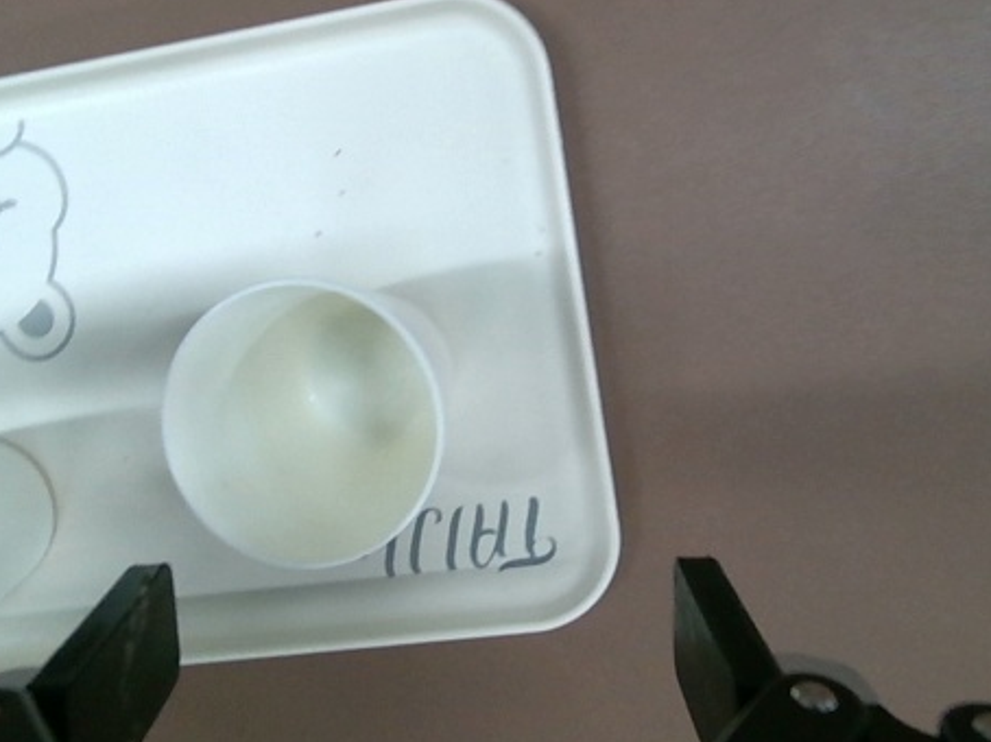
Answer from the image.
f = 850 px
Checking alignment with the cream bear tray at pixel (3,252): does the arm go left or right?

left

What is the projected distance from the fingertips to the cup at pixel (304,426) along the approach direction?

5.2 inches

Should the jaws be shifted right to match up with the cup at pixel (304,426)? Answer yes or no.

no

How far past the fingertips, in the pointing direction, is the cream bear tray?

6.4 inches

